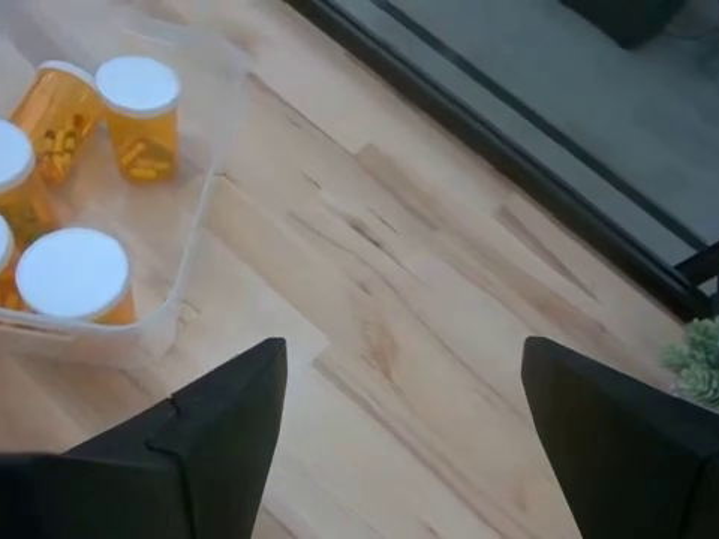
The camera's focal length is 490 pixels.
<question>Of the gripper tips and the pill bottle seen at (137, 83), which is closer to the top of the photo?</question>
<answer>The pill bottle seen at (137, 83).</answer>
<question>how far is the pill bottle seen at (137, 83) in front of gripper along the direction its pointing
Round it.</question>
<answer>20 centimeters.</answer>
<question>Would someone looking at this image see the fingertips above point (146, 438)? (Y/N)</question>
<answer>Y.</answer>
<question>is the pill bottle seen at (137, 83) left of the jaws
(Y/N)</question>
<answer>Y.</answer>
